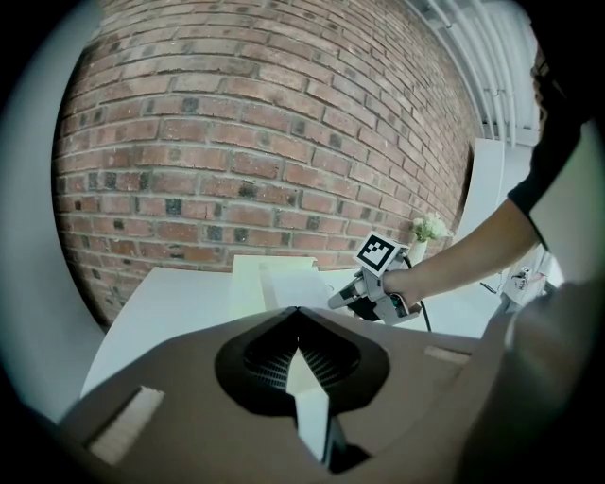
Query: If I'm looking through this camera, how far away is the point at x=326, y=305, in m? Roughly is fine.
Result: Seen from the camera, the point at x=326, y=305 lies at a depth of 0.30 metres.
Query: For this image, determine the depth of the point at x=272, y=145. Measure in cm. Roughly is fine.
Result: Along the camera's viewing axis, the point at x=272, y=145 is 29 centimetres out.
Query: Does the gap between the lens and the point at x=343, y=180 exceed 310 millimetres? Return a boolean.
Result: True
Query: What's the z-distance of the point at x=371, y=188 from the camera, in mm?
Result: The camera sees the point at x=371, y=188 at a depth of 433 millimetres.
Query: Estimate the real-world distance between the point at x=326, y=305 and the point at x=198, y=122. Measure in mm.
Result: As the crow flies, the point at x=326, y=305 to the point at x=198, y=122 is 492 millimetres.
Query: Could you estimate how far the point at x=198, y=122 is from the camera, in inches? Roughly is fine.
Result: The depth of the point at x=198, y=122 is 8 inches.
